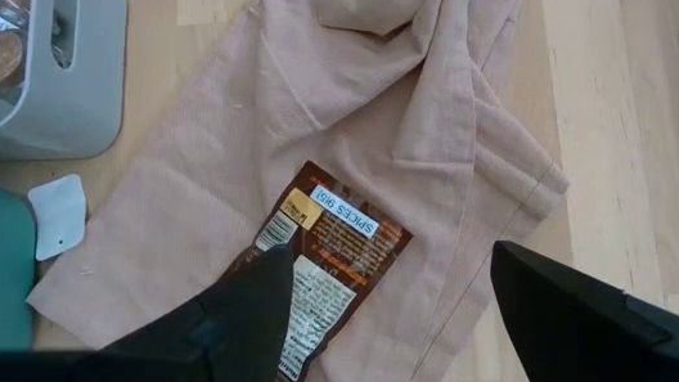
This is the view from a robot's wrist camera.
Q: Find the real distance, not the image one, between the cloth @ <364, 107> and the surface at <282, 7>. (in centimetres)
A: Between the cloth @ <364, 107> and the surface at <282, 7>, the distance is 8.6 centimetres.
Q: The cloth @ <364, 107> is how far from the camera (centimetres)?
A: Along the camera's viewing axis, the cloth @ <364, 107> is 25.1 centimetres out.
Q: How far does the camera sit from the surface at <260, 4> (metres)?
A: The surface at <260, 4> sits 0.272 metres from the camera.
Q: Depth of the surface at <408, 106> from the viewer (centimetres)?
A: The surface at <408, 106> is at a depth of 23.8 centimetres.
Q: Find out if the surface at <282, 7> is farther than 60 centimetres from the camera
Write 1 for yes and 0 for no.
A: 0
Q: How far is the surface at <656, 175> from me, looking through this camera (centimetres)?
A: In this image, the depth of the surface at <656, 175> is roughly 23.9 centimetres.
